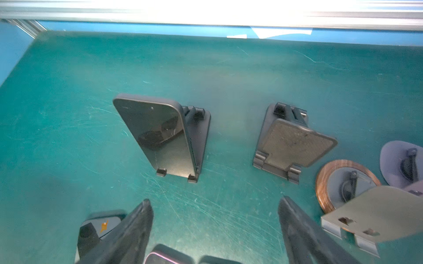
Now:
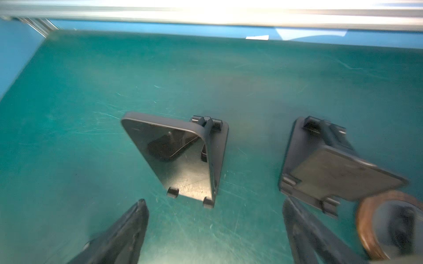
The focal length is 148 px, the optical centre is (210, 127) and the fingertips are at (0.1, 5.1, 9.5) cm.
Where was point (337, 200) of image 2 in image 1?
[298, 169]
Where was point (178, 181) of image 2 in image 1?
[166, 162]
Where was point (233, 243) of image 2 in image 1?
[214, 212]
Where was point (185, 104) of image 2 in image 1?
[172, 97]
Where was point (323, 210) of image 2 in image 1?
[287, 178]
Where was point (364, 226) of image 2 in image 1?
[320, 190]
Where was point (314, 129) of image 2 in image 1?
[282, 113]
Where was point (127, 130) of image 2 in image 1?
[118, 109]
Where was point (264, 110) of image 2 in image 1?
[241, 100]
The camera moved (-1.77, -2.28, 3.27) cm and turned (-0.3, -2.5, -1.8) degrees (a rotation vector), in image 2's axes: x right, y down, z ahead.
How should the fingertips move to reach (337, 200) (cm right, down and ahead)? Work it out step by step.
In image 1: (298, 169)
Lens distortion: small
With the camera's turn undone = (298, 169) rotated by (0.3, 2.5, 1.8) degrees = (305, 172)
Disparity in x = 305 - 337 = -32 px
Pixels from centre = 305 - 210 = 95 px
Depth = (focal length * move right - pixels from centre * move ahead) / disparity = (148 * (-1.77) - 95 * 3.27) / (-32) = (-261.96 - 310.65) / (-32) = -572.61 / (-32) = 17.9 cm
Right of the camera ≈ 15.4 cm
Down from the camera ≈ 8.2 cm
Offset = (right, down, depth) - fingertips = (15.4, 8.2, 17.9) - (0.1, 5.1, 9.5) = (15.3, 3.1, 8.4) cm
Between the fingers? no
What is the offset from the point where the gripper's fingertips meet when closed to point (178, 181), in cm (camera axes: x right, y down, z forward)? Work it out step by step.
In image 1: (166, 162)
Lens distortion: small, but non-square pixels can throw off triangulation
Depth by eye ≈ 17.9 cm
Right of the camera ≈ -3.8 cm
Down from the camera ≈ 6.0 cm
Offset = (right, down, depth) - fingertips = (-3.8, 6.0, 17.9) - (0.1, 5.1, 9.5) = (-3.9, 0.9, 8.4) cm
Between the fingers? no
